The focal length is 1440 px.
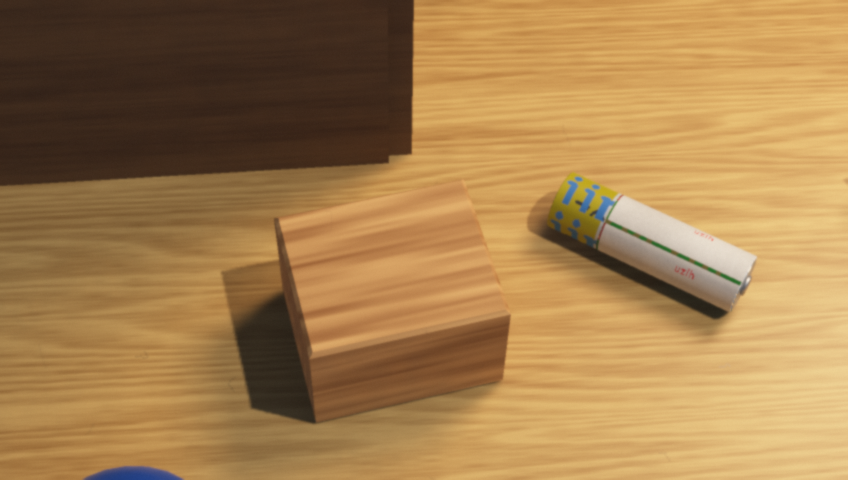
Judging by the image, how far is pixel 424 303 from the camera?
44.3cm

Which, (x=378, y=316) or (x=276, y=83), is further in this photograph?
(x=276, y=83)

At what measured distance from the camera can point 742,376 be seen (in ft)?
1.578

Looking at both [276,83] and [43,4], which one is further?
[276,83]

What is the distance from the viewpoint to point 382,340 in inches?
17.19

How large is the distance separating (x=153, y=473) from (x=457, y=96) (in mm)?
205

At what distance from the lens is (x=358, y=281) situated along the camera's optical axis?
0.447m

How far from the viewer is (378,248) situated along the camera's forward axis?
0.454 m

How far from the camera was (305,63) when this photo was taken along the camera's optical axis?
48.0 cm

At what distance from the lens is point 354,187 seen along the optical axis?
523 millimetres

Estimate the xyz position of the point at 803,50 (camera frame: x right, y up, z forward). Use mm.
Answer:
(148, 74, 563)

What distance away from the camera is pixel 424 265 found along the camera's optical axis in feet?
1.480

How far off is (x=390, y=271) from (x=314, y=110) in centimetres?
8.0

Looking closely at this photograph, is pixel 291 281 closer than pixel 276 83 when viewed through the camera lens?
Yes

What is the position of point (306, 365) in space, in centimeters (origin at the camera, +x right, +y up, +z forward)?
(-3.7, -3.9, 45.4)

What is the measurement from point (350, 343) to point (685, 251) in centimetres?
12.4

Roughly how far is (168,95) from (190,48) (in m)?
0.025
